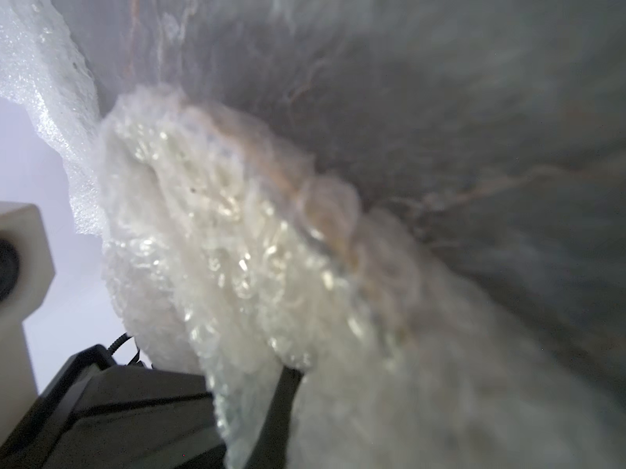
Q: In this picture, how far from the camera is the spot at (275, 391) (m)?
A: 0.079
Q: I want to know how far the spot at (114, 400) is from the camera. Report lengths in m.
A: 0.097
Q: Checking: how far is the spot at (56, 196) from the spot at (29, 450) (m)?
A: 0.499
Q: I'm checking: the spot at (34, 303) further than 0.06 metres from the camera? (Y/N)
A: Y
